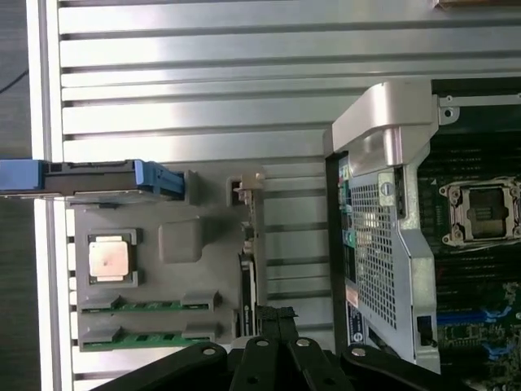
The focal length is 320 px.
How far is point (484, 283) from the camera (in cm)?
36.4
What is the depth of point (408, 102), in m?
0.215
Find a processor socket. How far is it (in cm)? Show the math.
Pixel: (483, 208)
Endpoints: (479, 181), (483, 244)
Span in pixels = √((483 − 479)² + (244 − 181)²) = 63 px
Real span ≈ 7.2 cm
Depth = focal length × real span / span in pixels = 320 × 7.2 / 63 = 36.6 cm
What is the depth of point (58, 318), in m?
0.374
